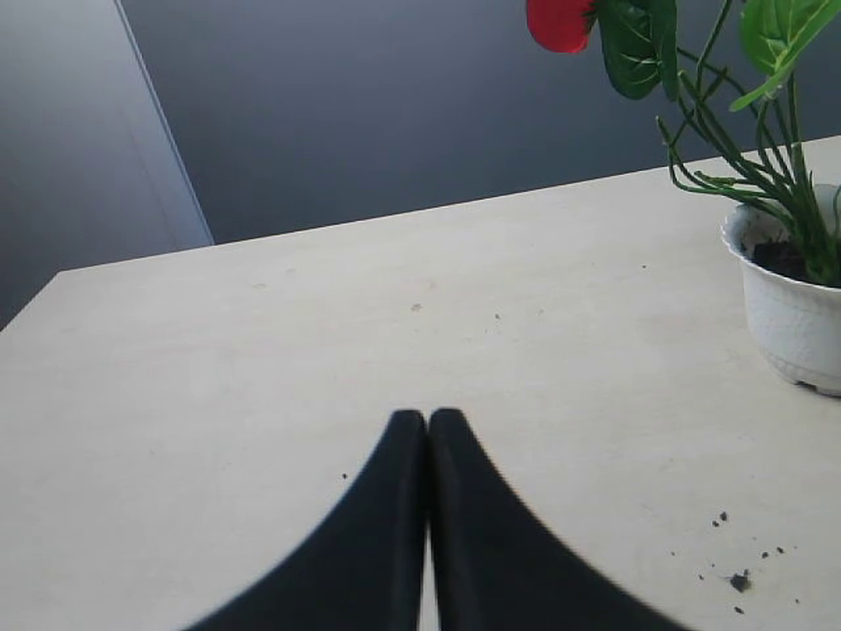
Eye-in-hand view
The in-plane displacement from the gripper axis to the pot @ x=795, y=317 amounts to 8.3 in to the right and 2.9 in down.
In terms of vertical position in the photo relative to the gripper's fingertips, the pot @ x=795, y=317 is further up.
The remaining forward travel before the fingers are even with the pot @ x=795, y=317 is 9.3 in.
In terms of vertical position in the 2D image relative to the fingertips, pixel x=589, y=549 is further down.
